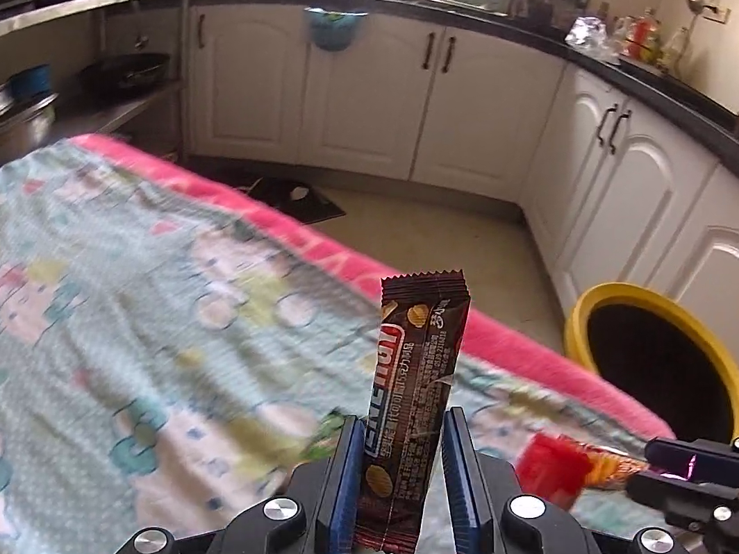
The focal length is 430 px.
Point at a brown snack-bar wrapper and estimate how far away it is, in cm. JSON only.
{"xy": [423, 307], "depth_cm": 10.4}
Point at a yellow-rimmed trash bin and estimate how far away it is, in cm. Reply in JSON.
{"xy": [624, 332], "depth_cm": 51.5}
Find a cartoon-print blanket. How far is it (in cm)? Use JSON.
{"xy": [83, 357], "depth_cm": 21.9}
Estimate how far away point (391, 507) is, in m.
0.106
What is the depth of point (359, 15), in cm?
98.8
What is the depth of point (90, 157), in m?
0.390
